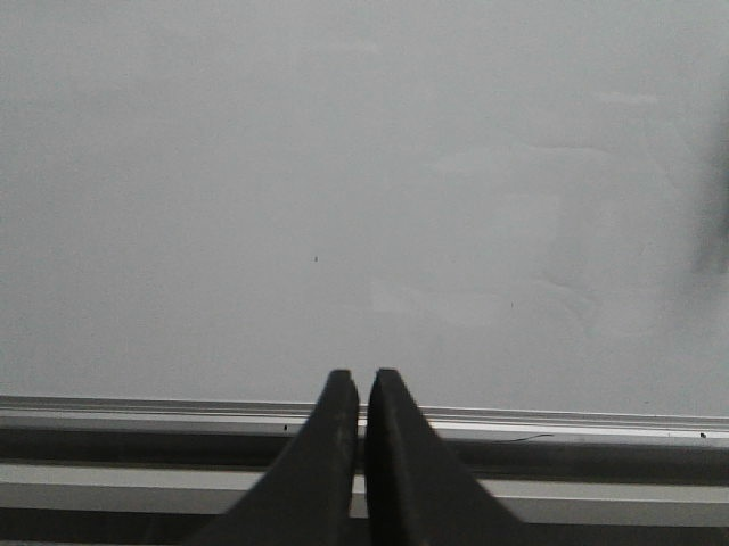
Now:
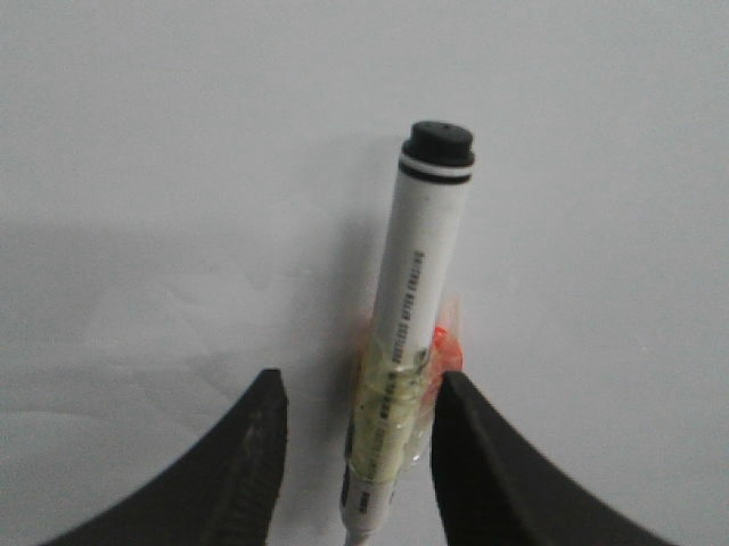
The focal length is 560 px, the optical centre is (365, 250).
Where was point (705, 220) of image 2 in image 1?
out of view
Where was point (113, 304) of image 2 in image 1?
[647, 68]
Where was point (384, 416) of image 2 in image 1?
out of view
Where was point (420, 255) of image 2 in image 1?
out of view
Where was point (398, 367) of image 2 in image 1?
out of view
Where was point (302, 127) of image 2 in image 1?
out of view
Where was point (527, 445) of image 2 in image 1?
on the gripper
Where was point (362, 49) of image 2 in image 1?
out of view
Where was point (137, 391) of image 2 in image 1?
[644, 131]
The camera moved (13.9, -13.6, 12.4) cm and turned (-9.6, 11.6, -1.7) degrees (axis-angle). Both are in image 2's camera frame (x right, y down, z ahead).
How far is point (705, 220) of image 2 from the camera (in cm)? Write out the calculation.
Match in image 1: out of view, so can't triangulate
Depth ≈ 15.9 cm
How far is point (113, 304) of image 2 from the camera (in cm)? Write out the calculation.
Match in image 1: (647, 68)
Lens distortion: small
Without the rotation = (647, 68) rotated by (9.6, -11.6, 1.7) degrees = (536, -16)
Parallax in x = 536 - 113 = 423 px
Pixels from centre = 536 - 365 = 171 px
Depth = (focal length · move right - pixels from centre · move ahead) / parallax = (560 · 13.9 - 171 · 12.4) / 423 = (7784 - 2120.4) / 423 = 5663.6 / 423 = 13.4 cm
